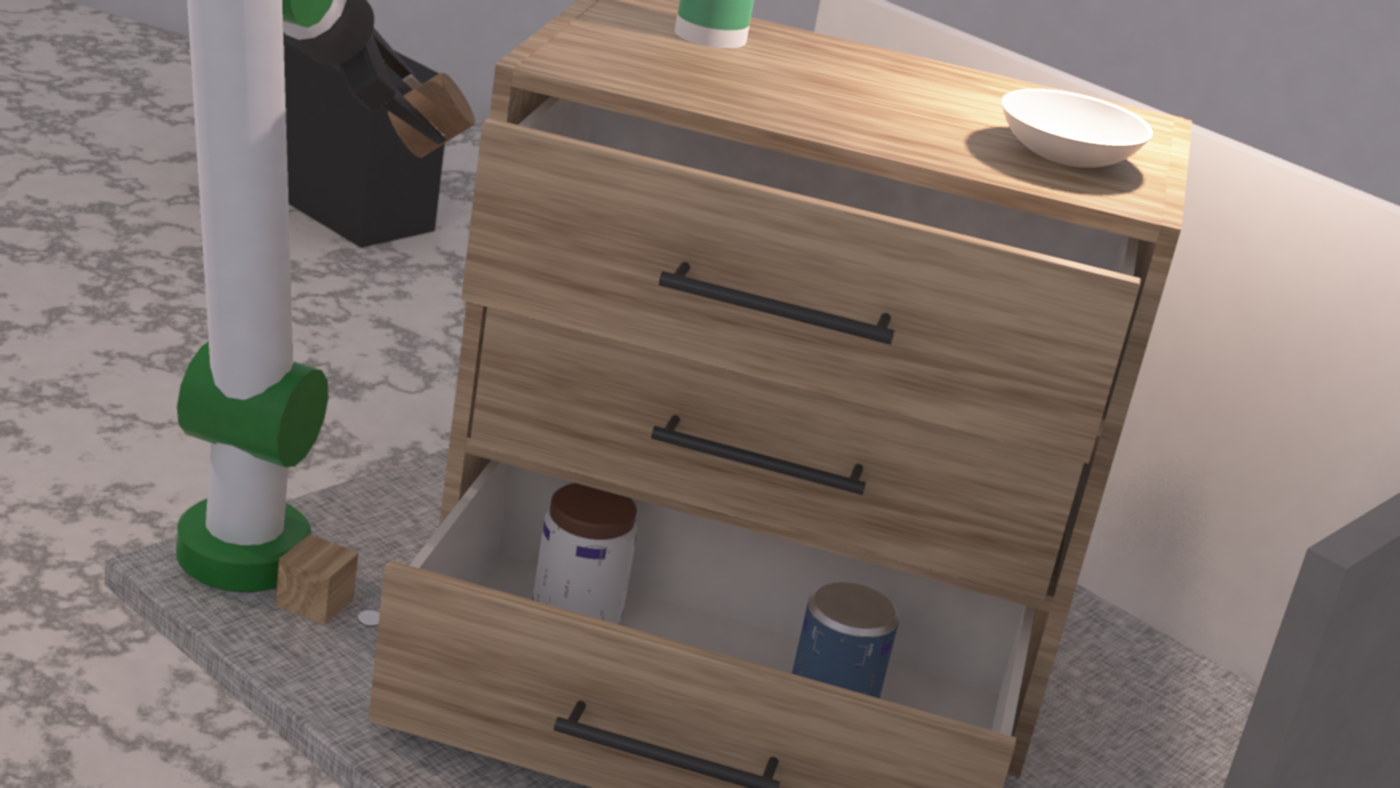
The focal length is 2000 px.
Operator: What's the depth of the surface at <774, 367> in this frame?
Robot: approximately 1.45 meters
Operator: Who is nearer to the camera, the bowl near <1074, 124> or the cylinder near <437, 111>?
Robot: the bowl
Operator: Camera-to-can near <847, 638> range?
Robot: approximately 1.56 meters
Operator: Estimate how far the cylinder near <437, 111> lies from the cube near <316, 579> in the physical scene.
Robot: approximately 0.45 meters
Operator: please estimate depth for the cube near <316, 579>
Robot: approximately 1.65 meters
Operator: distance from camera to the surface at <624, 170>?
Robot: approximately 1.42 meters
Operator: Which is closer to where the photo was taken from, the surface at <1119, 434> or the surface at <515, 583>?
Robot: the surface at <1119, 434>
